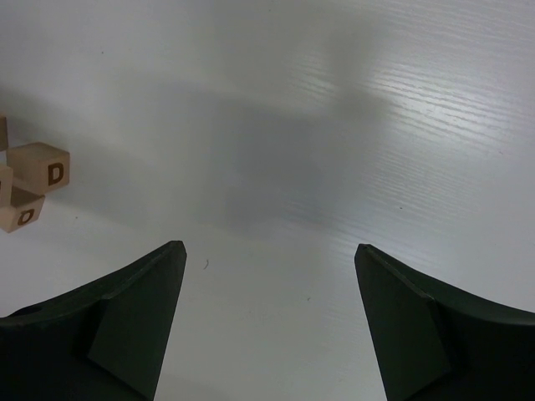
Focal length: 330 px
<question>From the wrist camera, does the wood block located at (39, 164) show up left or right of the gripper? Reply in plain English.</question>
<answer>The wood block located at (39, 164) is positioned to the gripper's left.</answer>
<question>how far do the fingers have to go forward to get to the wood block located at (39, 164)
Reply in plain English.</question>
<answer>Along the tool axis, the wood block located at (39, 164) sits beyond the tool tip by 10.3 centimetres.</answer>
